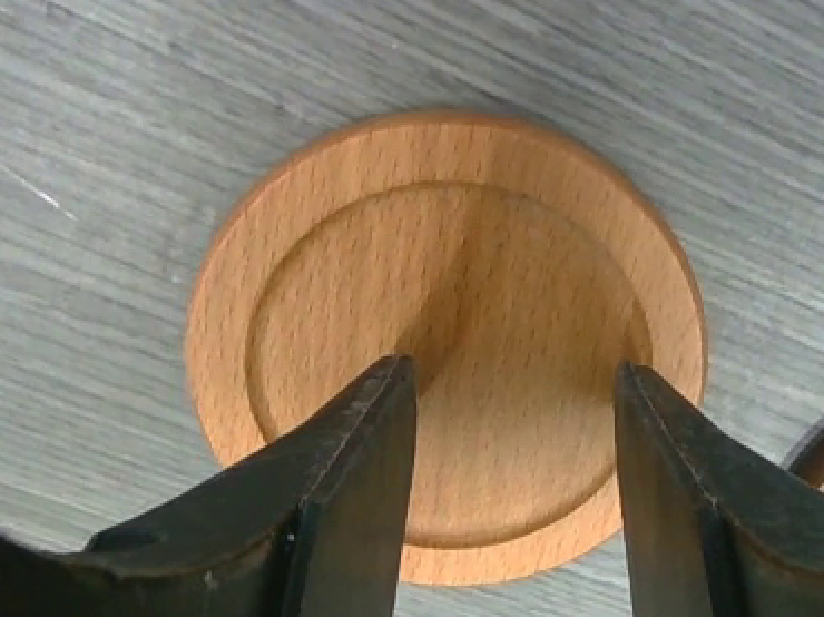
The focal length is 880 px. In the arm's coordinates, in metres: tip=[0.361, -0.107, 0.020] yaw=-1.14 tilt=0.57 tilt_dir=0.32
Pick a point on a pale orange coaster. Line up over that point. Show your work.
Pale orange coaster: at (473, 246)
Going straight down, the gripper lands at: (511, 368)
Gap right in the picture ~ -0.006 m
Gap up in the picture ~ 0.023 m
Picture right, in the arm's axes = (cos(yaw), sin(yaw)) = (cos(-1.14), sin(-1.14)) = (0.418, -0.909)
Picture up, in the arm's axes = (-sin(yaw), cos(yaw)) = (0.909, 0.418)
Move = gap right * picture right + gap up * picture up = -0.006 * (0.418, -0.909) + 0.023 * (0.909, 0.418) = (0.018, 0.015) m
New position = tip + move = (0.361, -0.107) + (0.018, 0.015) = (0.379, -0.092) m
Length of the move = sqrt(0.018**2 + 0.015**2) = 0.023 m
Lined up to begin with (within 0.02 m)? 0.023 >= 0.02, so no
